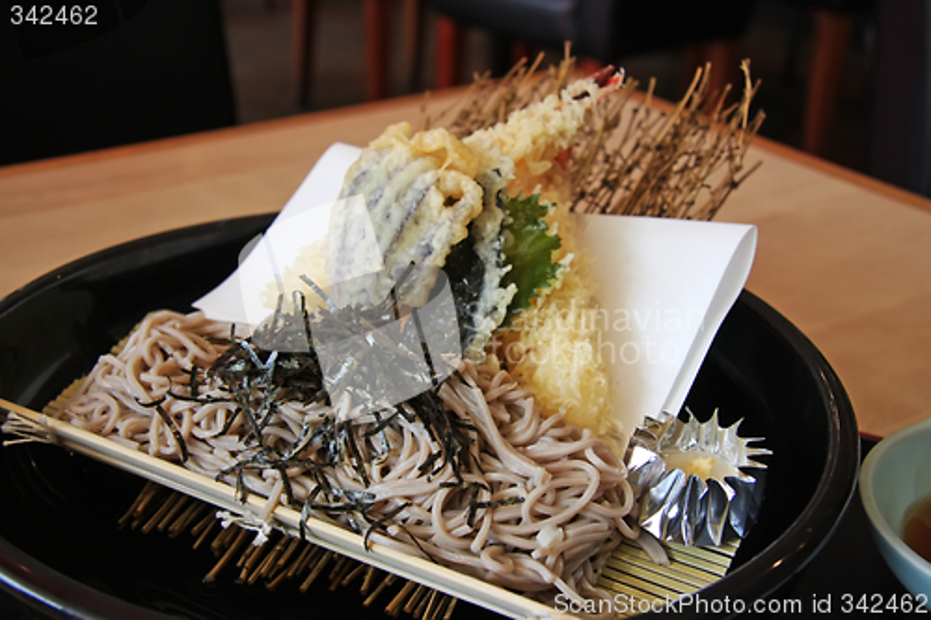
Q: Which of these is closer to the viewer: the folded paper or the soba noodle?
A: the soba noodle
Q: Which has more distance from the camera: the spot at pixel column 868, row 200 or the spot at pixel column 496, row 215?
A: the spot at pixel column 868, row 200
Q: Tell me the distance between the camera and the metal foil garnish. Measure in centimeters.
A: about 33 cm
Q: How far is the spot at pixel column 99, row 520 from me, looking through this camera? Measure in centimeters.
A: about 33 cm
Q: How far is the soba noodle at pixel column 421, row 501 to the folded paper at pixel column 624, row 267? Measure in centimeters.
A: about 13 cm
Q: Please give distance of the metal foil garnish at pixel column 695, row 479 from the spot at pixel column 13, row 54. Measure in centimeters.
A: about 44 cm
